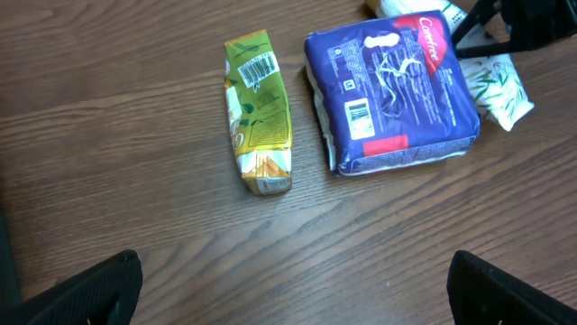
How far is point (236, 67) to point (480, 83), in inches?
8.8
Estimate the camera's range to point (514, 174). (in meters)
0.291
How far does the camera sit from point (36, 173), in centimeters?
26.8
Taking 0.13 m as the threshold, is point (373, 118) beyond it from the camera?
Yes
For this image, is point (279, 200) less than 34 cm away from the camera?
Yes
